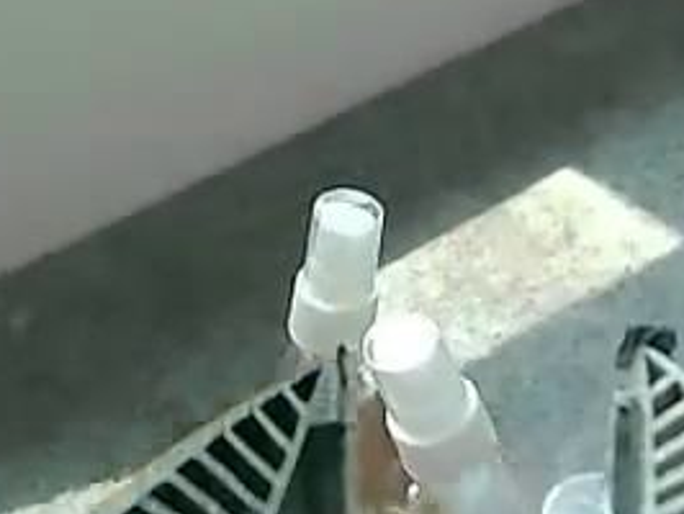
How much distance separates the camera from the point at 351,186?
0.53m

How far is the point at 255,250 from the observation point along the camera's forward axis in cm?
50.3

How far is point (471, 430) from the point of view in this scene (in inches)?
10.30

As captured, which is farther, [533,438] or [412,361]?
[533,438]

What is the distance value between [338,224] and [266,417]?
159 millimetres

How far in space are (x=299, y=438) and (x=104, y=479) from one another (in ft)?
1.02

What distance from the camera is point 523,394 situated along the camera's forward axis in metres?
0.42

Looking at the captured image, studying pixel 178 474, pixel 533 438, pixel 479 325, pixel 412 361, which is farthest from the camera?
pixel 479 325

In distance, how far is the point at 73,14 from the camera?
0.47 meters

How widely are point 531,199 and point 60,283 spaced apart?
0.21 m

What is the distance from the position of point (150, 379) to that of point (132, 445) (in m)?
0.03

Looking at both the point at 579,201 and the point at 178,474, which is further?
the point at 579,201

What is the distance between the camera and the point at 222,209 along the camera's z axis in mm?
528

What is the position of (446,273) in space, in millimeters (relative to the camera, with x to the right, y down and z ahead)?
(43, 7, 475)

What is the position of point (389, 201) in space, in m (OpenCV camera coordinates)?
(0.021, -0.025, 0.516)

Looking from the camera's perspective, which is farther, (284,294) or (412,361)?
(284,294)

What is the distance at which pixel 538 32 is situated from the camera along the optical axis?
0.61m

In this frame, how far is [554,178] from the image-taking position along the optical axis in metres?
0.51

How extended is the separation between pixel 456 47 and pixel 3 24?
0.24m

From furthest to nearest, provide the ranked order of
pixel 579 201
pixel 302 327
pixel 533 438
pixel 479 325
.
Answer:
pixel 579 201 > pixel 479 325 > pixel 533 438 > pixel 302 327

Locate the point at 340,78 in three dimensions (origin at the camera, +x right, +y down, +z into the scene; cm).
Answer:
(-0.1, -8.7, 56.0)

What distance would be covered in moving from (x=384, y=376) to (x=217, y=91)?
301 mm

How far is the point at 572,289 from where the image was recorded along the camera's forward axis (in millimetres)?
458
